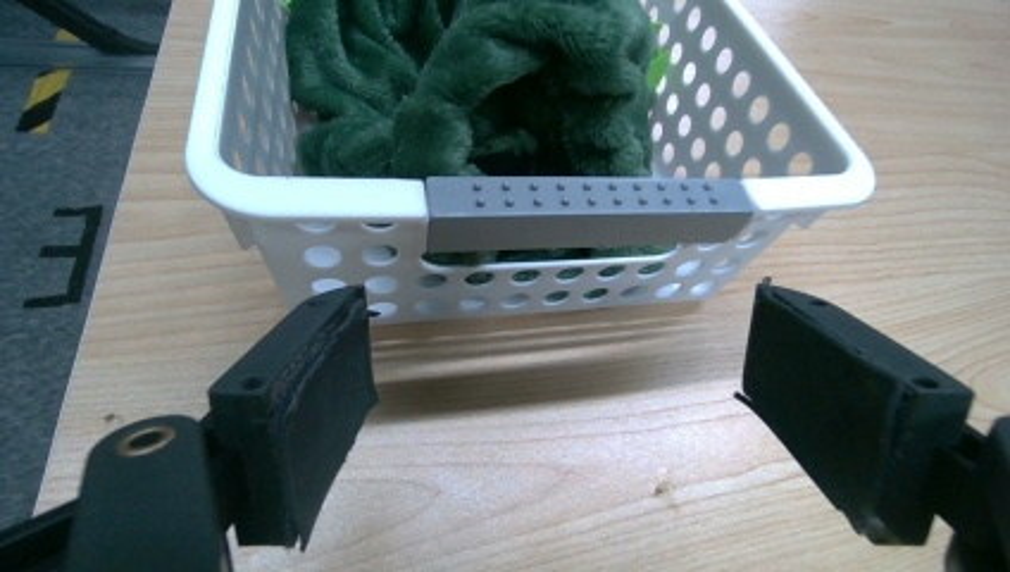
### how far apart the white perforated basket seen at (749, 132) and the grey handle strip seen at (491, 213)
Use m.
0.120 meters

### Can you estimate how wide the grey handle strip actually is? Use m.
0.016 meters

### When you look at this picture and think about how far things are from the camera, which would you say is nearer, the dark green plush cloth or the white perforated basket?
the dark green plush cloth

